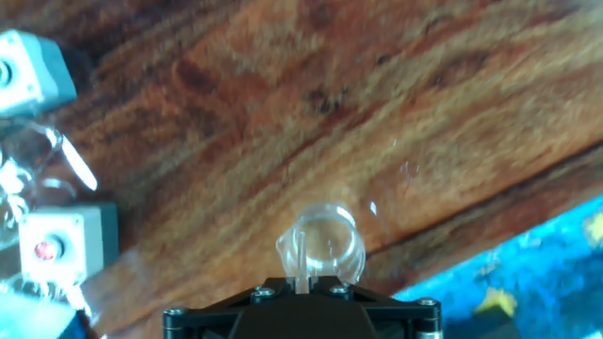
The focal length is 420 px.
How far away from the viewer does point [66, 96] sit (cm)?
51.9

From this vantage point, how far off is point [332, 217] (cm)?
53.8

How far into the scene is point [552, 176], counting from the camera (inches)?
20.9

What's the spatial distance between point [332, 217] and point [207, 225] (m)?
0.162

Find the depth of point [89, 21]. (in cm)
52.3

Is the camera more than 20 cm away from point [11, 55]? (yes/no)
Yes.

